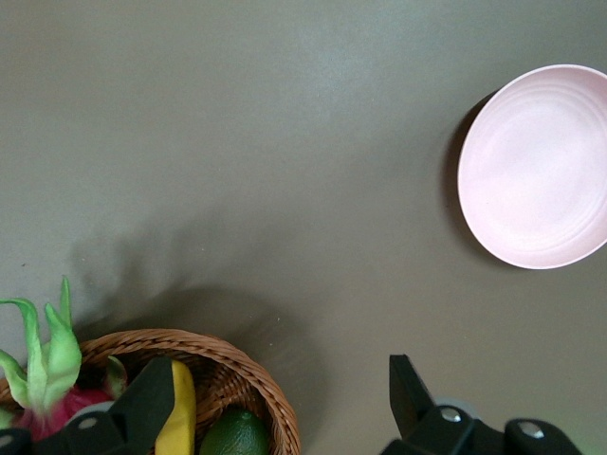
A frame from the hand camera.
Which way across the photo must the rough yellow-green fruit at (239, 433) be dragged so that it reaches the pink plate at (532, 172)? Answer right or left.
right
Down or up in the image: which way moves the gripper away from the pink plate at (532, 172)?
down
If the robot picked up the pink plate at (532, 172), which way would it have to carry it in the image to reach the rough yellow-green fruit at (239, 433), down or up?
down
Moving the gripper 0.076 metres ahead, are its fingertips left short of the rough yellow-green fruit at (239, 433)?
yes
